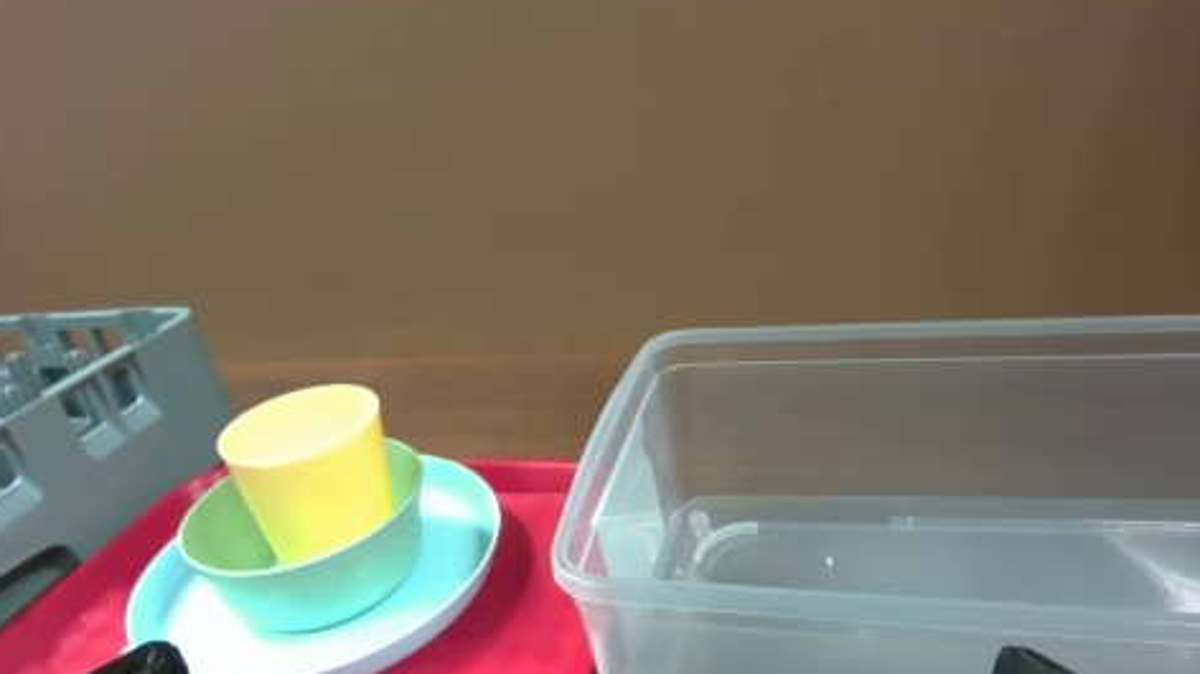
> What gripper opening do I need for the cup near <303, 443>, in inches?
Probably around 2.6 in.
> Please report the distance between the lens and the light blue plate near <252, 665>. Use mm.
I'd say 369 mm.
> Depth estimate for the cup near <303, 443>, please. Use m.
I'd estimate 0.378 m.
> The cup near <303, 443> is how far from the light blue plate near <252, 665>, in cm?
My estimate is 10.1 cm.
